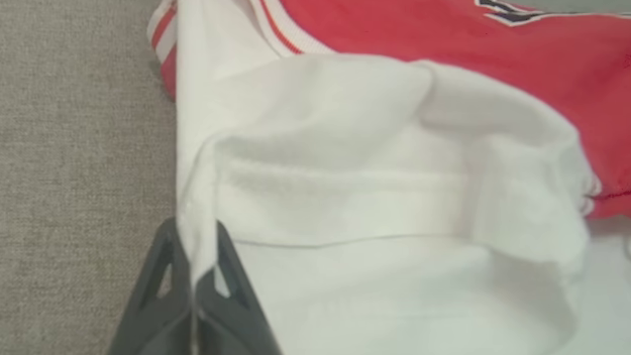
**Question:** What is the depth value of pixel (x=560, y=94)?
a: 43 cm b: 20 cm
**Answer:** b

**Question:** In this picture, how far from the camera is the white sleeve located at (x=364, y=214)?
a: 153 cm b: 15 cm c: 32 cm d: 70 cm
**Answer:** b

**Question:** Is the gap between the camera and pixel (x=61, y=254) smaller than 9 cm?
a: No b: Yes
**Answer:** a

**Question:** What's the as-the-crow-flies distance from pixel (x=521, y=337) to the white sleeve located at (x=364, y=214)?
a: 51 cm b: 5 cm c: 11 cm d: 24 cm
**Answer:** b

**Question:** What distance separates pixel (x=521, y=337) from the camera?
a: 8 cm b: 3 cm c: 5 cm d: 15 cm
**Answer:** d

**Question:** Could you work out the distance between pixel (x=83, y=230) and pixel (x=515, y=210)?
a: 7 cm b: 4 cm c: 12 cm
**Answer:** c

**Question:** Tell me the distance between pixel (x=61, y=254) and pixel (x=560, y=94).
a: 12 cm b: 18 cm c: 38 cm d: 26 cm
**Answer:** b

